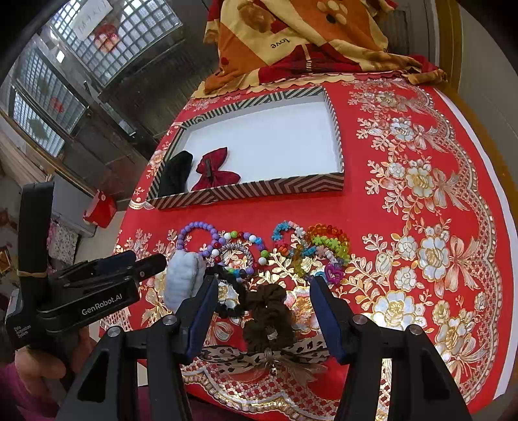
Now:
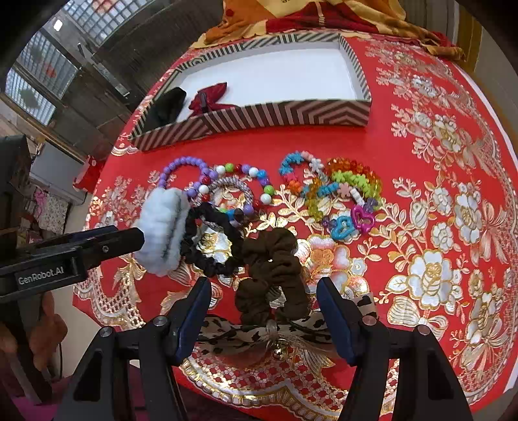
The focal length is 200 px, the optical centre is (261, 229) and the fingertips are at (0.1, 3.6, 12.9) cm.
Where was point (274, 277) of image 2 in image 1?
[268, 319]
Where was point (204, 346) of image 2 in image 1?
[221, 366]
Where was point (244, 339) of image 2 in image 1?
[249, 361]
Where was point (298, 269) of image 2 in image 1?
[287, 312]
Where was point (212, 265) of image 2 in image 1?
[225, 310]
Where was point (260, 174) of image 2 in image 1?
[257, 240]
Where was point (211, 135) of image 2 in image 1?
[217, 201]
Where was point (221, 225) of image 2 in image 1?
[230, 282]
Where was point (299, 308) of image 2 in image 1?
[288, 340]
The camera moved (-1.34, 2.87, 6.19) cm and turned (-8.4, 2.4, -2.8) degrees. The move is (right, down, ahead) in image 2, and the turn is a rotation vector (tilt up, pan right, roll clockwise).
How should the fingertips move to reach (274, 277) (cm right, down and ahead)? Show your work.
Same point in image 1: (268, 319)
Lens distortion: small
Without the rotation = (268, 319) rotated by (8.4, -2.4, 2.8) degrees = (256, 286)
Disparity in x = 256 - 274 = -18 px
Pixels from centre = 256 - 261 = -5 px
Depth = (focal length * move right - pixels from centre * move ahead) / disparity = (200 * (-1.34) - (-5) * 6.19) / (-18) = (-268 - (-30.95)) / (-18) = -237.05 / (-18) = 13.2 cm
Right of the camera = (x - centre x) * depth / focal length = (274 - 261) * 13.2 / 200 = 0.9 cm
Down from the camera = (y - centre y) * depth / focal length = (277 - 229) * 13.2 / 200 = 3.2 cm
From the fingertips = (right, down, depth) - fingertips = (0.9, 3.2, 13.2) - (0.1, 3.6, 12.9) = (0.8, -0.4, 0.3) cm
Would closing now pinch that exact spot? yes
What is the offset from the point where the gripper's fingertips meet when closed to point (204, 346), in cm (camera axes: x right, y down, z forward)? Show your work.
Same point in image 1: (221, 366)
Lens distortion: too large to triangulate
Depth by eye ~ 12.6 cm
Right of the camera ~ -4.2 cm
Down from the camera ~ 8.6 cm
From the fingertips = (right, down, depth) - fingertips = (-4.2, 8.6, 12.6) - (0.1, 3.6, 12.9) = (-4.3, 5.0, -0.3) cm
Would closing now pinch that exact spot? no
